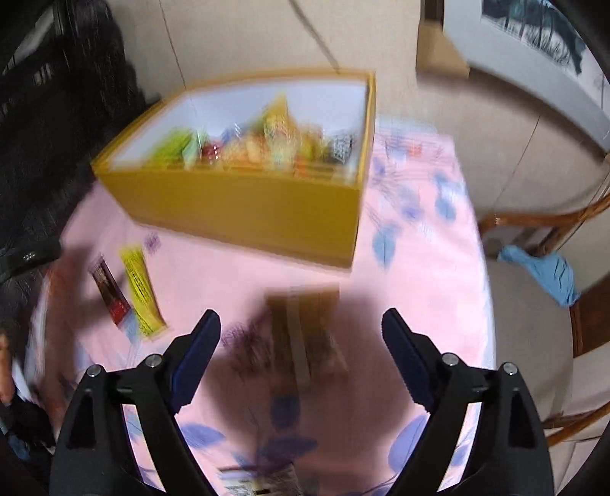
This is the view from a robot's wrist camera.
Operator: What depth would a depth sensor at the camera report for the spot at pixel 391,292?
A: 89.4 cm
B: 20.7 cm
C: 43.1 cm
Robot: B
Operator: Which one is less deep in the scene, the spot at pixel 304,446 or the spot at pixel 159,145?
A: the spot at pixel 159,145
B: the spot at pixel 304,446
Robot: B
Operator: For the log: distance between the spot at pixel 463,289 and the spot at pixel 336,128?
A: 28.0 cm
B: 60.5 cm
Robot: A
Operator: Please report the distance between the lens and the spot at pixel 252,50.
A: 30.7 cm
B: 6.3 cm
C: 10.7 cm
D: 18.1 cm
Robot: A
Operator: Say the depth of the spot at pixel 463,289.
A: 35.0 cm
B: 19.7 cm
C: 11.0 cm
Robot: B
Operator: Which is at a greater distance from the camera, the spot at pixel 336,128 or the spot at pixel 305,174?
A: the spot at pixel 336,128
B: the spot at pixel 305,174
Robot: A
